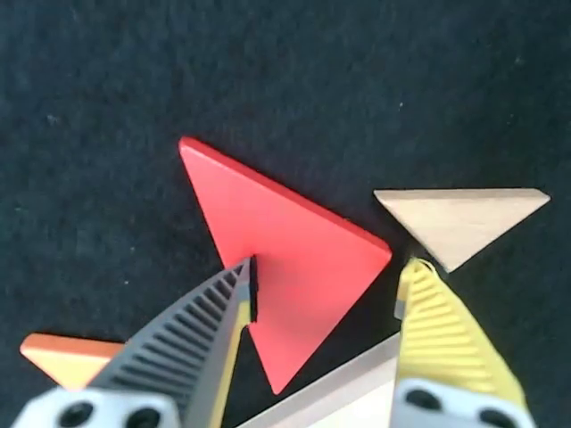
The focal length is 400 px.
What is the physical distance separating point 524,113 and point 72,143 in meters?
0.119

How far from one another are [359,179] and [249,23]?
0.162ft

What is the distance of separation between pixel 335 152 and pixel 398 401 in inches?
2.43

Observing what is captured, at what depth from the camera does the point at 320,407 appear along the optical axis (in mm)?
144

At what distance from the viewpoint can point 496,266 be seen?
12.9 centimetres

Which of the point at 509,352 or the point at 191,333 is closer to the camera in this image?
the point at 191,333

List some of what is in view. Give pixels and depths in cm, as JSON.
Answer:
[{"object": "plain wood triangle", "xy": [459, 218], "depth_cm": 11.6}, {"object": "red triangle", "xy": [285, 235], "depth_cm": 11.7}]

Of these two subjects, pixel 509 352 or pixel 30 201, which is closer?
pixel 30 201

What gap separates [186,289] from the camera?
0.415ft

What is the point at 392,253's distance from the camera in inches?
4.95

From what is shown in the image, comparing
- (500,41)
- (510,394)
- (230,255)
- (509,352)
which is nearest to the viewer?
(510,394)

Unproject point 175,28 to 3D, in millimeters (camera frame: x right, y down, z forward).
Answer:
(-23, -42, 94)

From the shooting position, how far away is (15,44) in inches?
3.74

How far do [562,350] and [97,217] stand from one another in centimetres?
16.4

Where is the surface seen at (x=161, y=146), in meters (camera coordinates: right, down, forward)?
(-0.030, -0.016, 0.107)

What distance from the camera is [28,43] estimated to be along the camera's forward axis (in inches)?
3.74

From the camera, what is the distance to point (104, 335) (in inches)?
5.25

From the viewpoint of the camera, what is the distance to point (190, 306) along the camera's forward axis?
10.2cm
